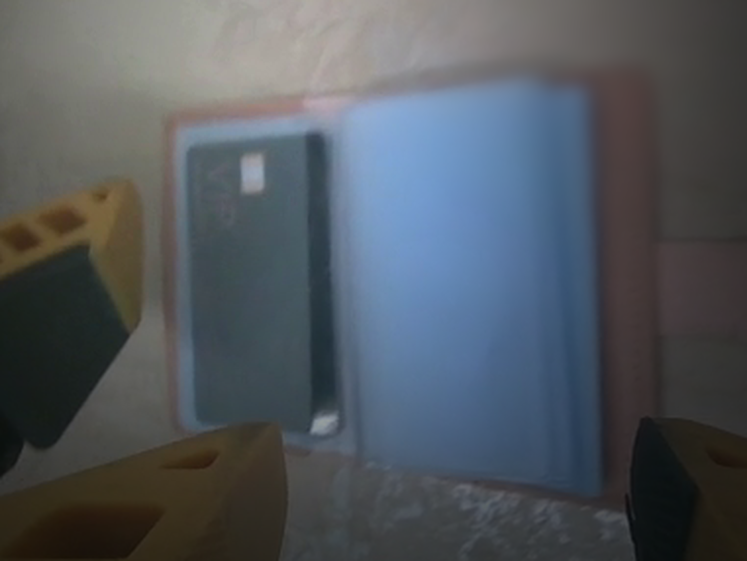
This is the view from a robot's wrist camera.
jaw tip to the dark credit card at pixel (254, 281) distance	149mm
